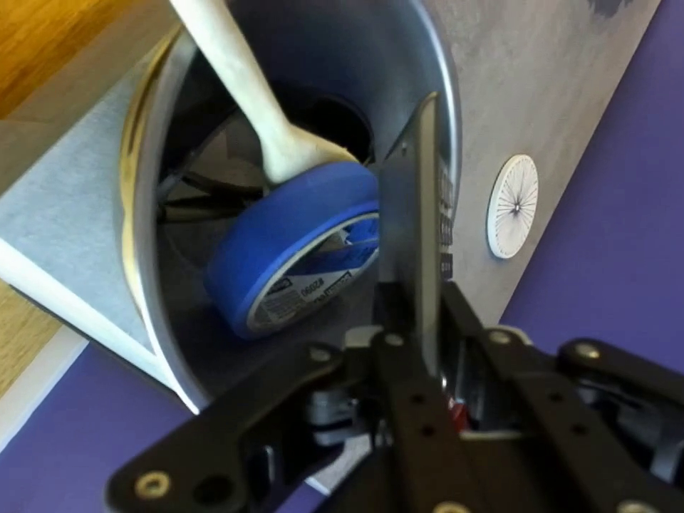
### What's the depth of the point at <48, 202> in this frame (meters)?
0.195 m

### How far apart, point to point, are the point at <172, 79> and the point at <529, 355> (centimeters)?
13.0 cm

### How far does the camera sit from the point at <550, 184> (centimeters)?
63.1 cm

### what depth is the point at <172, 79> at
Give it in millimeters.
161 mm

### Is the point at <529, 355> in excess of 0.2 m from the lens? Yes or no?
no

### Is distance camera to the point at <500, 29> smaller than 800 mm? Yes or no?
yes

